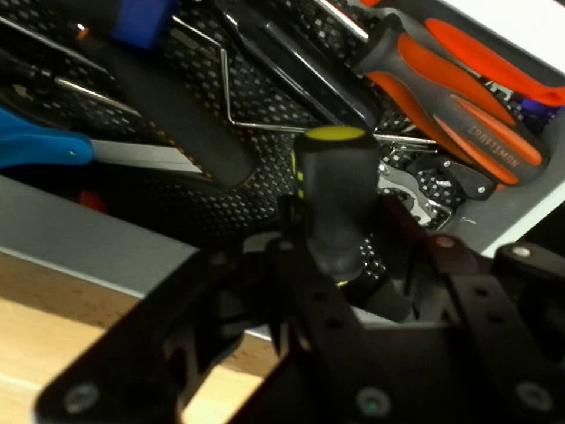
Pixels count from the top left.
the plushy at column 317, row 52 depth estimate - No plushy in view
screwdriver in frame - Yep
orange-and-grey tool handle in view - Yep
